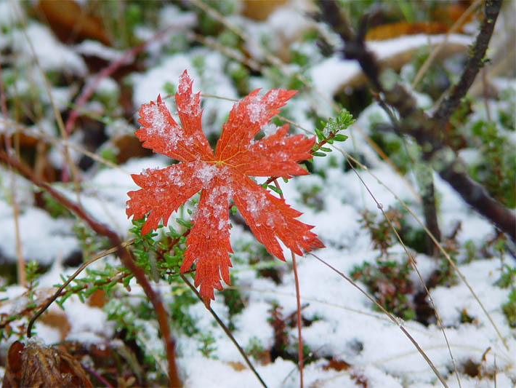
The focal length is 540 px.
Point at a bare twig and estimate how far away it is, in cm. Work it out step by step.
Location: (388, 314)
Edges: (309, 252), (446, 384)
Apparent span = √((446 - 309)² + (384 - 252)²) = 190 px
Actual span ≈ 5.1 cm
Depth = focal length × actual span / apparent span = 540 × 5.1 / 190 = 14.5 cm
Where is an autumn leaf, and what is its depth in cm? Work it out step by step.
Location: (220, 180)
Edges: (179, 79), (279, 258)
Apparent span = √((279 - 179)² + (258 - 79)²) = 205 px
Actual span ≈ 5.2 cm
Depth = focal length × actual span / apparent span = 540 × 5.2 / 205 = 13.7 cm
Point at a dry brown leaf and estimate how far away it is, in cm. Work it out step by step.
Location: (42, 367)
Edges: (6, 362), (85, 373)
Apparent span = √((85 - 6)² + (373 - 362)²) = 80 px
Actual span ≈ 2.1 cm
Depth = focal length × actual span / apparent span = 540 × 2.1 / 80 = 14.2 cm
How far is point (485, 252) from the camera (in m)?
0.19
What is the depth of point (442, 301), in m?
0.18
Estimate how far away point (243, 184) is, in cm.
13.8
